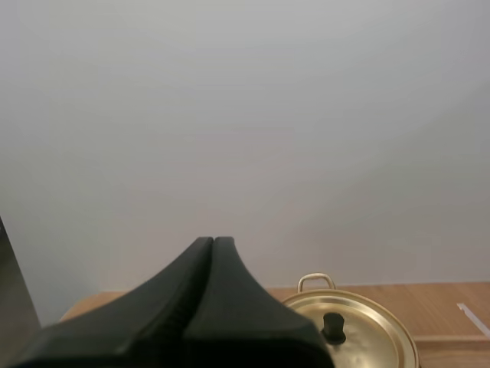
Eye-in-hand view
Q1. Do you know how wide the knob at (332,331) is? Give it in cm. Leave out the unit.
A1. 2.1

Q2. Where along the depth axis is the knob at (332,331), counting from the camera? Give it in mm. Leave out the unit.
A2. 322

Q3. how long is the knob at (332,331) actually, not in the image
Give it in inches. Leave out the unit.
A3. 1.3

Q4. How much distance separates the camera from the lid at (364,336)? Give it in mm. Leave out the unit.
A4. 334

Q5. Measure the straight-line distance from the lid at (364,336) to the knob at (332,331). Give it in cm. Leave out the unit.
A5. 4.3

